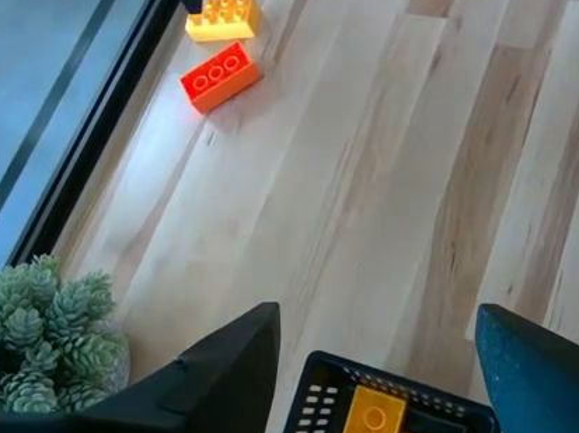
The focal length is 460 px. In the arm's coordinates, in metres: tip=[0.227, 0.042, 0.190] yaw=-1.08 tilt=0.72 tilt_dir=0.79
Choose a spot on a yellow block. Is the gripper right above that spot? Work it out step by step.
Yellow block: pixel (227, 20)
Going straight down, the gripper lands at: (440, 376)
Gap right in the picture ~ -0.167 m
Gap up in the picture ~ 0.315 m
Picture right, in the arm's axes = (cos(yaw), sin(yaw)) = (cos(-1.08), sin(-1.08)) = (0.471, -0.882)
Picture up, in the arm's axes = (-sin(yaw), cos(yaw)) = (0.882, 0.471)
Move = gap right * picture right + gap up * picture up = -0.167 * (0.471, -0.882) + 0.315 * (0.882, 0.471) = (0.199, 0.296) m
Target = tip + move = (0.227, 0.042) + (0.199, 0.296) = (0.426, 0.338) m
Distance to move = sqrt(0.199**2 + 0.296**2) = 0.357 m
Lined up (within 0.02 m)? 0.357 >= 0.02, so no
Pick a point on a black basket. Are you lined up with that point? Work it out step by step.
Black basket: pixel (436, 419)
Going straight down, the gripper lands at: (440, 376)
Gap right in the picture ~ -0.004 m
Gap up in the picture ~ -0.026 m
Picture right, in the arm's axes = (cos(yaw), sin(yaw)) = (cos(-1.08), sin(-1.08)) = (0.471, -0.882)
Picture up, in the arm's axes = (-sin(yaw), cos(yaw)) = (0.882, 0.471)
Move = gap right * picture right + gap up * picture up = -0.004 * (0.471, -0.882) + (-0.026) * (0.882, 0.471) = (-0.025, -0.009) m
Target = tip + move = (0.227, 0.042) + (-0.025, -0.009) = (0.202, 0.033) m
Distance to move = sqrt((-0.025)**2 + (-0.009)**2) = 0.027 m
Lined up (within 0.02 m)? 0.027 >= 0.02, so no
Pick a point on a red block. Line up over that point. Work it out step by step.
Red block: pixel (227, 73)
Going straight down, the gripper lands at: (440, 376)
Gap right in the picture ~ -0.165 m
Gap up in the picture ~ 0.259 m
Picture right, in the arm's axes = (cos(yaw), sin(yaw)) = (cos(-1.08), sin(-1.08)) = (0.471, -0.882)
Picture up, in the arm's axes = (-sin(yaw), cos(yaw)) = (0.882, 0.471)
Move = gap right * picture right + gap up * picture up = -0.165 * (0.471, -0.882) + 0.259 * (0.882, 0.471) = (0.151, 0.268) m
Target = tip + move = (0.227, 0.042) + (0.151, 0.268) = (0.378, 0.310) m
Distance to move = sqrt(0.151**2 + 0.268**2) = 0.308 m
Lined up to begin with (within 0.02 m)? 0.308 >= 0.02, so no
